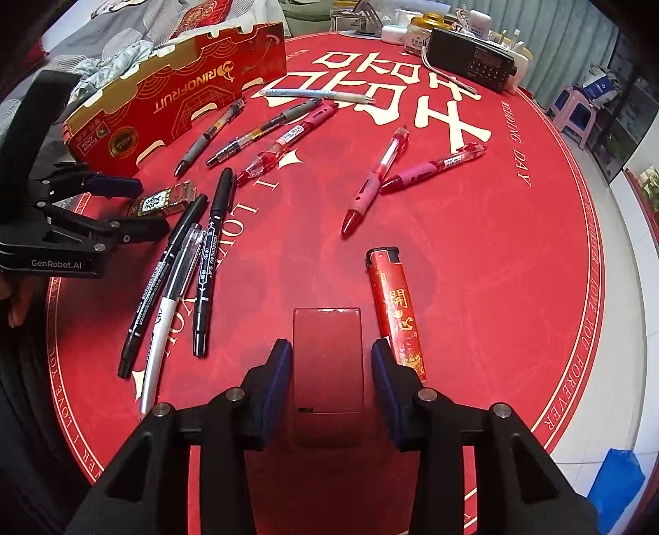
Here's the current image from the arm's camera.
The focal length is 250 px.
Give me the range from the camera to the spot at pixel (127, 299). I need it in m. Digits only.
0.137
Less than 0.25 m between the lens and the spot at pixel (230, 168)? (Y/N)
Y
